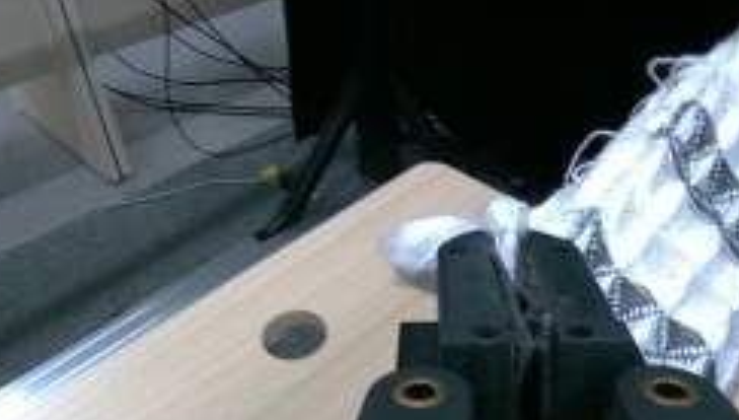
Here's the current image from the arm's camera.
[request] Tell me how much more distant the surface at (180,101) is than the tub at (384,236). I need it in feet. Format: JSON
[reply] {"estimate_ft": null}
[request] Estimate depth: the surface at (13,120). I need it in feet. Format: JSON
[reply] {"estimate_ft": 6.6}
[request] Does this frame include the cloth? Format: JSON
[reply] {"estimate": true}
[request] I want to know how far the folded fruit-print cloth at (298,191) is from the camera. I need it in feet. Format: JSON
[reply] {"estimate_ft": null}
